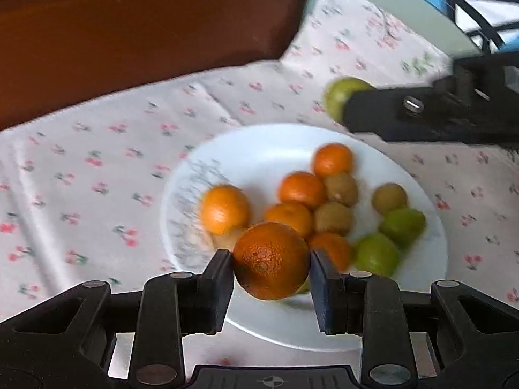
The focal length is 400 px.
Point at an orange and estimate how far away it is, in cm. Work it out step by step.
Pixel: (272, 256)
Edges: (271, 222), (271, 300)
Span in the image = 300 - 222 = 78 px
True span ≈ 2.8 cm
Distance from the camera = focal length · true span / span in the image = 400 · 2.8 / 78 = 14.4 cm
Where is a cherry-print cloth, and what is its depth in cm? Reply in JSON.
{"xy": [52, 203], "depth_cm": 24.9}
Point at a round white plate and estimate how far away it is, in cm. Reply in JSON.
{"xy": [254, 157], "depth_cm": 31.6}
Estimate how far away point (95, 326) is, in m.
0.075
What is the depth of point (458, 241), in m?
0.290
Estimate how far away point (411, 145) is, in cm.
37.7
